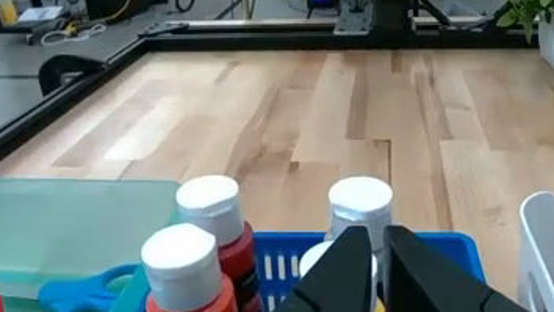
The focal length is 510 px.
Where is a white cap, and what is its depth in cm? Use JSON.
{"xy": [179, 248], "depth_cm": 18.4}
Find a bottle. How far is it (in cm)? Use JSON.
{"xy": [190, 300], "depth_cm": 18.1}
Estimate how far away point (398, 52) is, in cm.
70.5
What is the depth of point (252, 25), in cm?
79.2
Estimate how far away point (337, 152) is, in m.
0.458
